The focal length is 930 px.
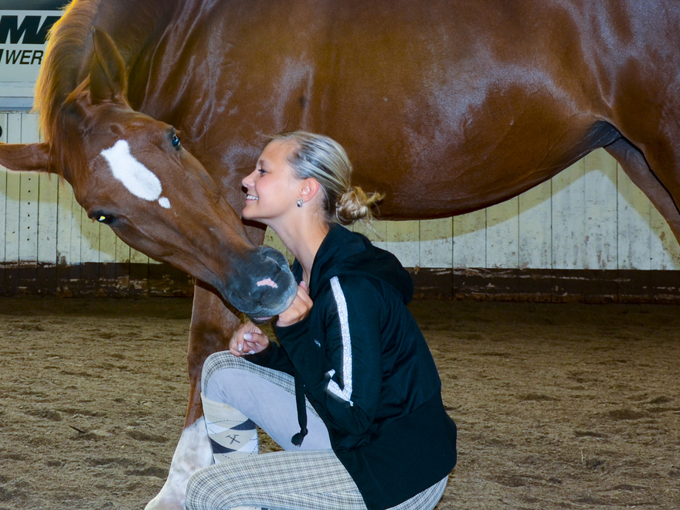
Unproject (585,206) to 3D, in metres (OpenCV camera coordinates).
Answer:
(1.89, -0.37, 7.06)

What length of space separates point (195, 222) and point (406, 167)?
0.78 meters

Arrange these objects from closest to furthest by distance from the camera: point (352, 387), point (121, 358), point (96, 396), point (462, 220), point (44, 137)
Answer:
point (352, 387), point (44, 137), point (96, 396), point (121, 358), point (462, 220)

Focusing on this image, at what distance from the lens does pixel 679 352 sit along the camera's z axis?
5.05 m

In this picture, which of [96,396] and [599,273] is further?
[599,273]

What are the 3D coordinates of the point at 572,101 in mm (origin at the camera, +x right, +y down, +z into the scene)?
(630, -415, 2462)

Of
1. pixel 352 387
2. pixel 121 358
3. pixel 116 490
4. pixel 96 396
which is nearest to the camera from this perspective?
pixel 352 387

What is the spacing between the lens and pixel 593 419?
11.7ft

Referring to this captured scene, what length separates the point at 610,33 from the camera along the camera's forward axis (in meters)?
2.43

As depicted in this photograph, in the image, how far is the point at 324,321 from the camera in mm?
1816

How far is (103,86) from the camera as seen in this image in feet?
6.59

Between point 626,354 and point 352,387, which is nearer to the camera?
point 352,387

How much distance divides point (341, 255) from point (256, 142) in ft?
2.27

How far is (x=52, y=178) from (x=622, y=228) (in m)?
4.32

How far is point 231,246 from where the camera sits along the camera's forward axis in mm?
1865

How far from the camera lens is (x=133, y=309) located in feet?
22.2

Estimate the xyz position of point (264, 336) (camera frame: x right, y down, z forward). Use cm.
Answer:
(-16, 18, 207)

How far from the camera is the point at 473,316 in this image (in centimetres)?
644

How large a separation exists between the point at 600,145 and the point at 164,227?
1.40 m

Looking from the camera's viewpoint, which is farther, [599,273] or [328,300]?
[599,273]

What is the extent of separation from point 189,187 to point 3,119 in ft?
19.9

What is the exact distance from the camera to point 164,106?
2451mm

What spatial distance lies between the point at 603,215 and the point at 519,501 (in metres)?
4.82
